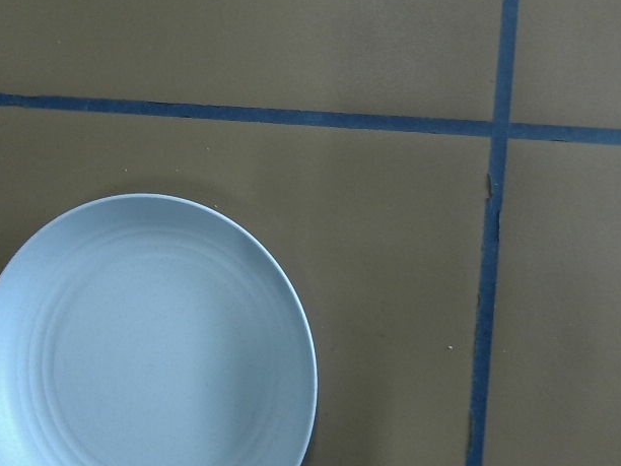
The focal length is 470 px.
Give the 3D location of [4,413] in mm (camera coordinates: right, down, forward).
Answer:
(-201, 119, 306)

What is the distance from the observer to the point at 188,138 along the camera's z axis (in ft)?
1.07

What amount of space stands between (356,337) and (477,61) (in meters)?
0.20

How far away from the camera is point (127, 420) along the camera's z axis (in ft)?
1.03

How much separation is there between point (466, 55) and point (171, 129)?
206 millimetres

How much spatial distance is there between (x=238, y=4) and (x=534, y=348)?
302 mm

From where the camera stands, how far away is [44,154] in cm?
34.0

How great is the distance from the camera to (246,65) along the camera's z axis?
12.78 inches

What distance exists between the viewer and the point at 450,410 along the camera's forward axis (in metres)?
0.30

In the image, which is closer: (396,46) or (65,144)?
(396,46)

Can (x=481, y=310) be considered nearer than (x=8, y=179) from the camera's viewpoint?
Yes

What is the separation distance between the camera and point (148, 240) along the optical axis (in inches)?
12.41

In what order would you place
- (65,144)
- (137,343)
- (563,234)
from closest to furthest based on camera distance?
(563,234), (137,343), (65,144)

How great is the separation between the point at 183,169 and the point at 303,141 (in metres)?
0.09

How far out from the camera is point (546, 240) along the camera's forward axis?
0.969 ft

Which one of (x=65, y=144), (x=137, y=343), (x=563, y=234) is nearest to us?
(x=563, y=234)

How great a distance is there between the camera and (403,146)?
309 millimetres

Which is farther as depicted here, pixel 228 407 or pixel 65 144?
pixel 65 144

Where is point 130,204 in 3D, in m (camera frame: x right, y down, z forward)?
(-0.117, -0.018, 0.303)

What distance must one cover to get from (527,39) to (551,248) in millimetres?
136

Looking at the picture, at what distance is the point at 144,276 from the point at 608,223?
0.30 meters

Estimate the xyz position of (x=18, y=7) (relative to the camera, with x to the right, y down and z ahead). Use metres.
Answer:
(-0.220, -0.170, 0.349)

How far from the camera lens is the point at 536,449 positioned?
28.9cm
